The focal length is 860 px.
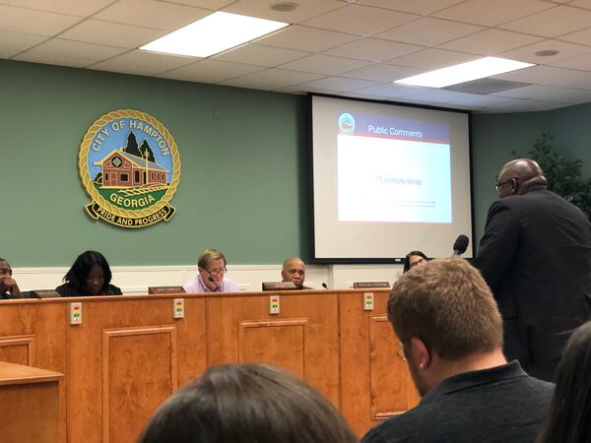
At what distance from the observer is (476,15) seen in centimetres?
591

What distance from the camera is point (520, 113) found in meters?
9.90

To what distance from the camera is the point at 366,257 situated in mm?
8711

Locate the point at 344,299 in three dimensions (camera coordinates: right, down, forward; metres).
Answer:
(0.32, 0.51, 5.54)

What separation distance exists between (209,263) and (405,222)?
3332 millimetres

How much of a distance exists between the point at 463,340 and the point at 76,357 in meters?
3.23

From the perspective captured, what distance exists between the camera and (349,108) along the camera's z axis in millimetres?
8680

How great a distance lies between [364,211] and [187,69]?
7.93 feet

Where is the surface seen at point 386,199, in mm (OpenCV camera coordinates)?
(944, -230, 8883)

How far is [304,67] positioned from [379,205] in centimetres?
202

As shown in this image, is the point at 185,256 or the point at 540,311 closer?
the point at 540,311

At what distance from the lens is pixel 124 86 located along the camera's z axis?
761 cm

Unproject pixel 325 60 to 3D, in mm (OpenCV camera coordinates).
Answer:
(251, -1344, 7152)

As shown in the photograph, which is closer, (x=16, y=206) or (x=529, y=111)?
(x=16, y=206)

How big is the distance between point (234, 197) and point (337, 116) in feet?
4.47

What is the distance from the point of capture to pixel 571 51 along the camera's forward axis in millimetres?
6996

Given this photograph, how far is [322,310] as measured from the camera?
214 inches

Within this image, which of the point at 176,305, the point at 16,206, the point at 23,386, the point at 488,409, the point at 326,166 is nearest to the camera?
the point at 488,409

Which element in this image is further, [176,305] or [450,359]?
[176,305]

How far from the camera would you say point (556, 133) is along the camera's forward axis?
970cm

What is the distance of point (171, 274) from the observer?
25.3 ft

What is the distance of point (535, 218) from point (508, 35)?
11.4ft

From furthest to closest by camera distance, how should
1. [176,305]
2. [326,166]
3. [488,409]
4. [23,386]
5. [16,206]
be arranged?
[326,166] > [16,206] > [176,305] > [23,386] > [488,409]
